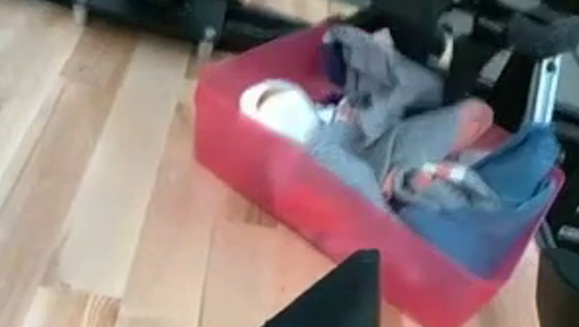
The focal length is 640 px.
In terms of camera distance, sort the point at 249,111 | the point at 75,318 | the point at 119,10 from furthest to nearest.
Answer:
1. the point at 119,10
2. the point at 249,111
3. the point at 75,318

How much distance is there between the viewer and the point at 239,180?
0.471m

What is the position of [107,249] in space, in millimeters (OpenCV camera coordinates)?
(-106, 51, 408)

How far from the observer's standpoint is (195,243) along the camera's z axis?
16.95 inches

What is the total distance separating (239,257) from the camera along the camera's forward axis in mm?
431

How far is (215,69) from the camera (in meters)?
0.462

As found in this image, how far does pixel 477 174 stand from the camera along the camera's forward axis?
0.476 m

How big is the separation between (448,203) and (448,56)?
0.384 feet

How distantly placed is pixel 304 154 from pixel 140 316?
0.138 m

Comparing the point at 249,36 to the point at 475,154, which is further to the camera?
the point at 249,36

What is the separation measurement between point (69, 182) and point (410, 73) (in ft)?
0.800

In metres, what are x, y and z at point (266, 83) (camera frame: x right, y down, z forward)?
(-0.014, -0.056, 0.465)

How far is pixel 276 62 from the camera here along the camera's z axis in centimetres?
52.2

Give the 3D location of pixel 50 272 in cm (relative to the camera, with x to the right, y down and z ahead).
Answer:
(-13.0, 6.1, 38.4)

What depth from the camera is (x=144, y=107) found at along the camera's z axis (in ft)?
1.703

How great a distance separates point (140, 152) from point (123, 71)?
98 mm

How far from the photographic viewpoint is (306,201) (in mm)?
441

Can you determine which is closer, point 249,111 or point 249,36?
point 249,111

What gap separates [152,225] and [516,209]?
0.791ft

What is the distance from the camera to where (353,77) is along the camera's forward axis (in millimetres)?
498

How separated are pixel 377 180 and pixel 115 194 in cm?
17.3

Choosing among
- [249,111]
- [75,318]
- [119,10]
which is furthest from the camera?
[119,10]

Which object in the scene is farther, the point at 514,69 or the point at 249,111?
the point at 514,69
